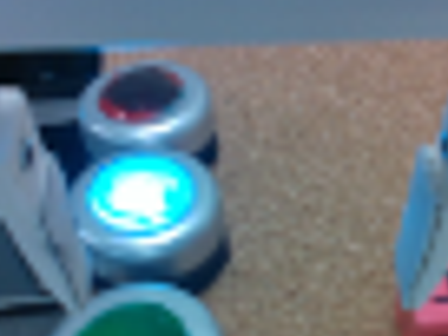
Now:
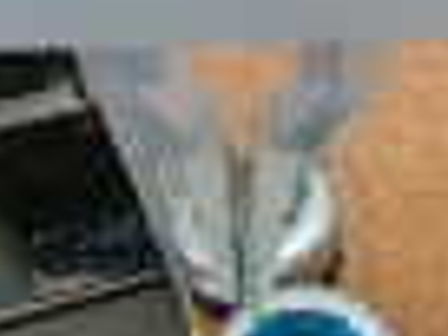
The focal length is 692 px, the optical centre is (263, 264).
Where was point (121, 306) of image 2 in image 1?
hidden
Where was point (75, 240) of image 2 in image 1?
hidden
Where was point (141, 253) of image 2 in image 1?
hidden
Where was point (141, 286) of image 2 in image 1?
hidden
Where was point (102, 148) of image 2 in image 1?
hidden
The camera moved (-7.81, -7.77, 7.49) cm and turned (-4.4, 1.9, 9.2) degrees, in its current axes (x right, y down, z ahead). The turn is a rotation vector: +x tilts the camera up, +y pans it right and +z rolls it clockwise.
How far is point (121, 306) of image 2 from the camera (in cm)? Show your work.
In image 1: hidden, so can't triangulate
Depth ≈ 191.1 cm
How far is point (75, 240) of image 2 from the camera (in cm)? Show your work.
In image 1: hidden, so can't triangulate
Depth ≈ 186.0 cm
